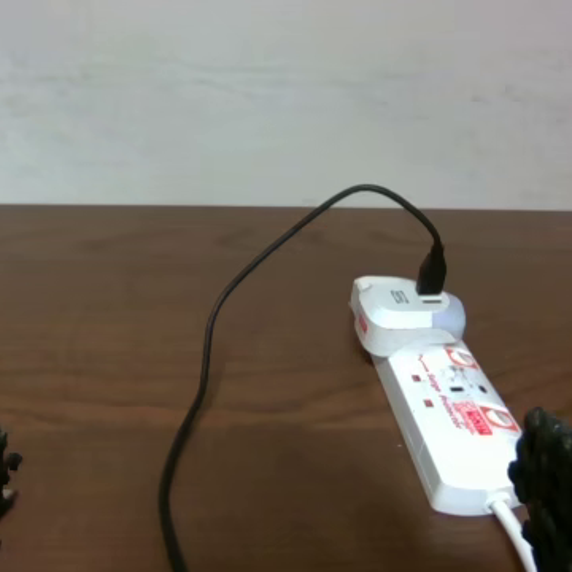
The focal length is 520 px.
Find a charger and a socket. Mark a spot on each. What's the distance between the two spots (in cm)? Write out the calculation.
Charger: at (390, 316), depth ≈ 34.4 cm
Socket: at (458, 421), depth ≈ 29.0 cm
Difference in the image plane ≈ 6.1 cm
Depth difference = 34.4 - 29.0 = 5.4 cm
Distance = sqrt(difference in the image plane^2 + depth difference^2) = sqrt(6.1^2 + 5.4^2) = 8.1 cm
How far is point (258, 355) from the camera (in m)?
0.383
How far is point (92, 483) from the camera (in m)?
0.284
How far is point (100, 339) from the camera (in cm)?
39.4
